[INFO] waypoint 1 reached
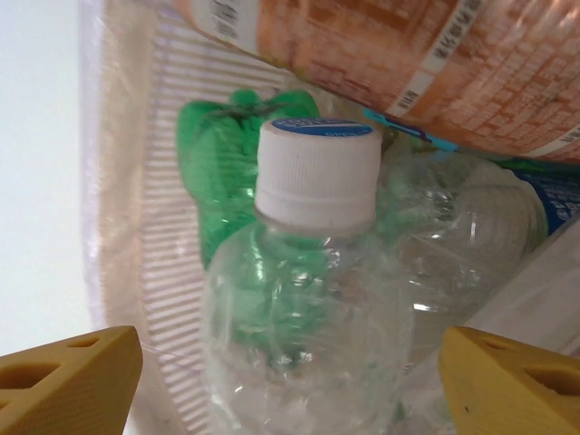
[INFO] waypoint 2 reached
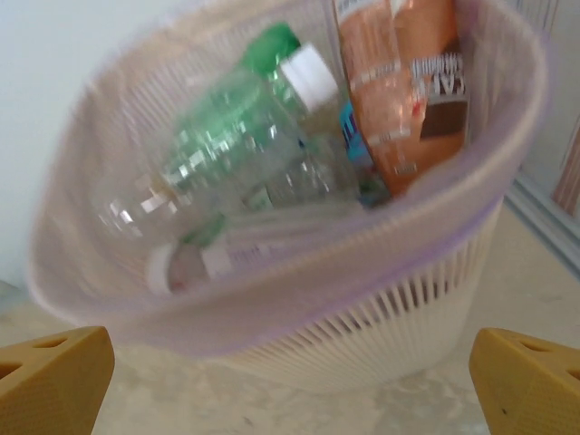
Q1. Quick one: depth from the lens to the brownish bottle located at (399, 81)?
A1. ~176 millimetres

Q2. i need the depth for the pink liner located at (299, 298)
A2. ~150 millimetres

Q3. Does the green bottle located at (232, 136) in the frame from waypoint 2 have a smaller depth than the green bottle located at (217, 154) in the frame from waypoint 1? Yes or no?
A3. No

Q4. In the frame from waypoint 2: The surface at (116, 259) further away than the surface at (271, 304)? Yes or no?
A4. Yes

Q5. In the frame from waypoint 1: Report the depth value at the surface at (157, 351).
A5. ~204 millimetres

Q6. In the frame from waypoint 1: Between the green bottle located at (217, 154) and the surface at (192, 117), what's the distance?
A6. ~21 millimetres

